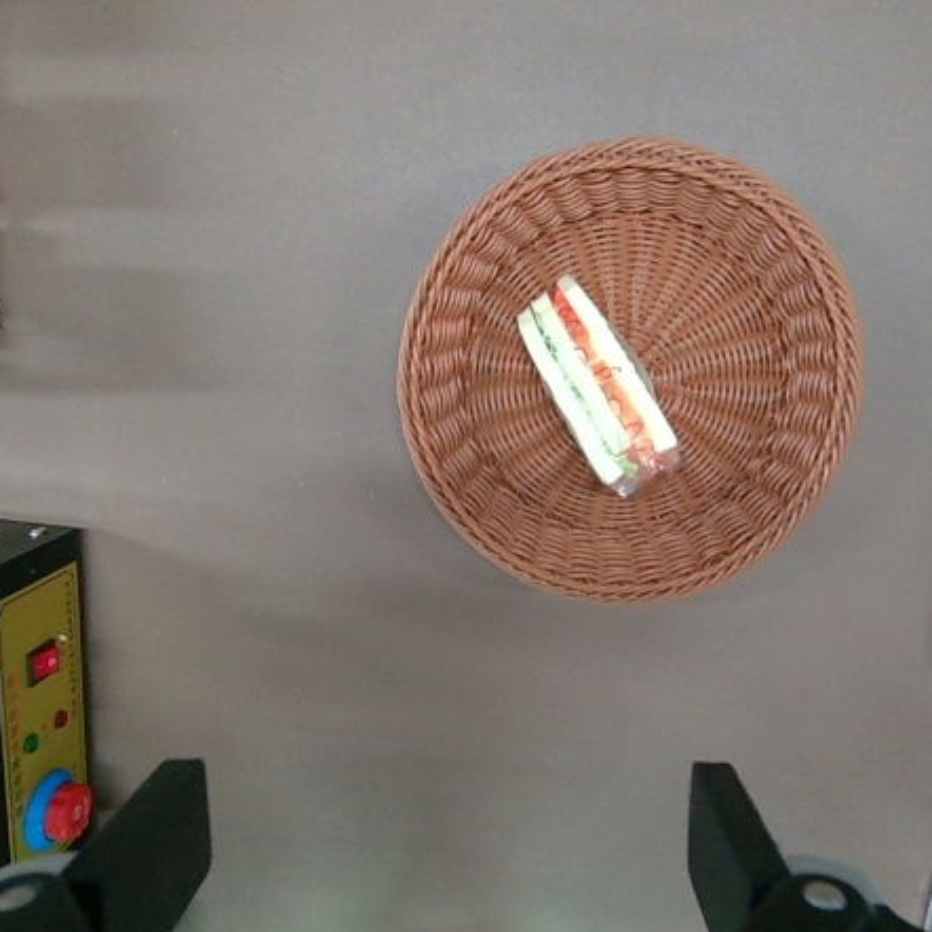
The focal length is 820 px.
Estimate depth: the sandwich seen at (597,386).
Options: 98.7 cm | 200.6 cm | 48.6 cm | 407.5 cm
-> 48.6 cm
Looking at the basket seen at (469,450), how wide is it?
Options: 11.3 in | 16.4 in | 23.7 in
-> 11.3 in
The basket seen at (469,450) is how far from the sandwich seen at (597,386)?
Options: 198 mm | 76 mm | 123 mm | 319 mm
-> 123 mm
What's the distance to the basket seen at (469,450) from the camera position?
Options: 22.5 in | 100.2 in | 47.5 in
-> 22.5 in
